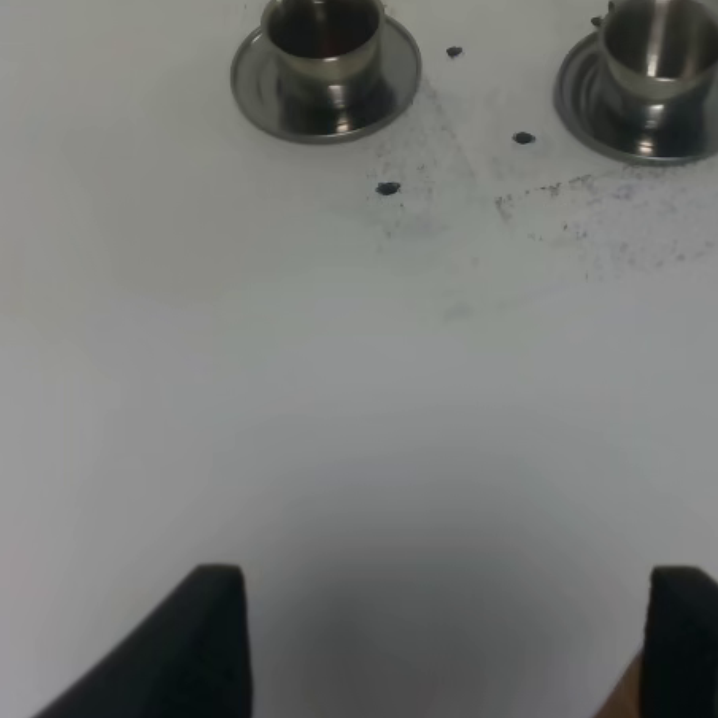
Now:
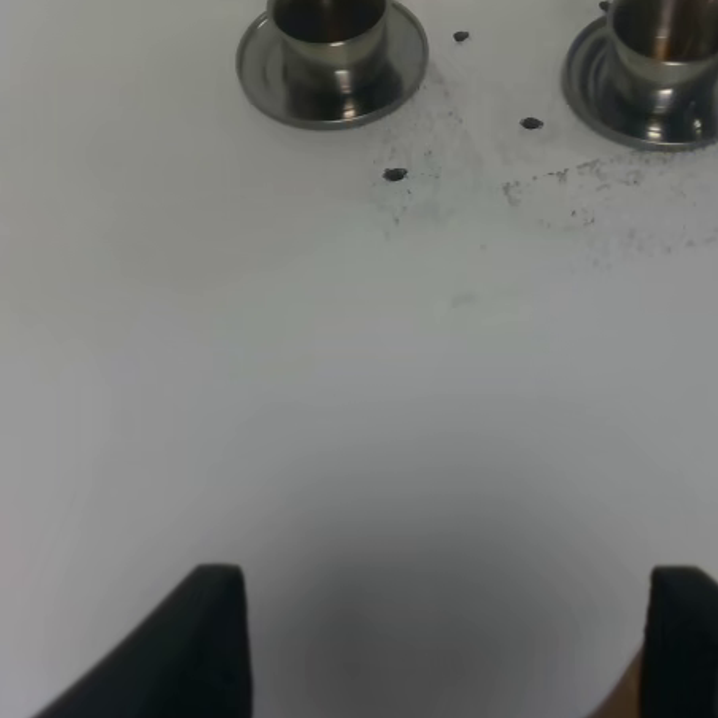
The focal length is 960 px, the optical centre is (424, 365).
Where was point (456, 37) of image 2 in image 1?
[449, 52]
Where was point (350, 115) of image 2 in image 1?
[344, 129]
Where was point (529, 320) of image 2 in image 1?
[522, 332]
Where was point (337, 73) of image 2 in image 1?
[331, 88]
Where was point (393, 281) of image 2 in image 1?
[386, 294]
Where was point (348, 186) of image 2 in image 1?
[342, 200]
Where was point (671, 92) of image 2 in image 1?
[662, 108]
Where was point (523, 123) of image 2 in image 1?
[515, 137]
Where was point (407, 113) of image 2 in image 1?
[400, 128]
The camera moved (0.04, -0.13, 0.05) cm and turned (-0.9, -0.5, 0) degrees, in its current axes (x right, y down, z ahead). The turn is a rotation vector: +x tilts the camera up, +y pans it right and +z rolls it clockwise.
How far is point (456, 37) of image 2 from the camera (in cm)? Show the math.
Same point in image 1: (449, 52)
Lens distortion: small
With the camera's turn undone = (449, 52) rotated by (0.9, 0.5, 0) degrees = (458, 35)
Shift in x = 458 - 456 = 2 px, too small to triangulate
Depth by eye ~ 50.3 cm
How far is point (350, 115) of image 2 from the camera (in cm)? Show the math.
Same point in image 1: (344, 129)
Lens distortion: small
With the camera's turn undone = (344, 129) rotated by (0.9, 0.5, 0) degrees = (352, 113)
Shift in x = 352 - 350 = 2 px, too small to triangulate
Depth by eye ~ 47.0 cm
